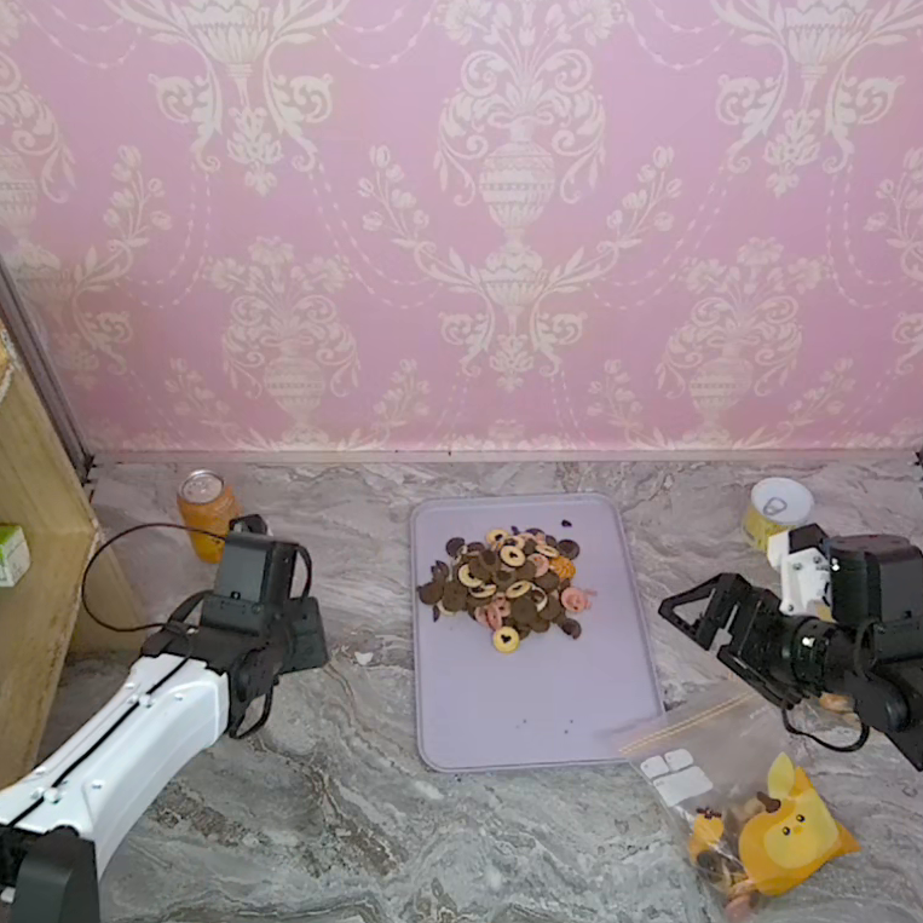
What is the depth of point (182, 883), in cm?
87.6
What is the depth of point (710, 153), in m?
0.93
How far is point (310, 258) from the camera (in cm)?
103.2
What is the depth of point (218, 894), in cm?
86.6
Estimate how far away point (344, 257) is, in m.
1.03
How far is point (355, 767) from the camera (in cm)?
95.1
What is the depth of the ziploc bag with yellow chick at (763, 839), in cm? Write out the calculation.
Actual size ≈ 14.7 cm
Edge pixels: (700, 881), (826, 797)
Size in the image = √((826 − 700)² + (881 − 797)²) = 151 px
Focal length ≈ 900 px
Depth = focal length × actual size ÷ size in the image = 900 × 14.7 ÷ 151 = 87.6 cm
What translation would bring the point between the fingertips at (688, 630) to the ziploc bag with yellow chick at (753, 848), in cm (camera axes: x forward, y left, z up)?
-0.2, -5.9, -20.3
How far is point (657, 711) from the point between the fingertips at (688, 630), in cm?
16.5
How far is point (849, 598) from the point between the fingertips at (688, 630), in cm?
19.4
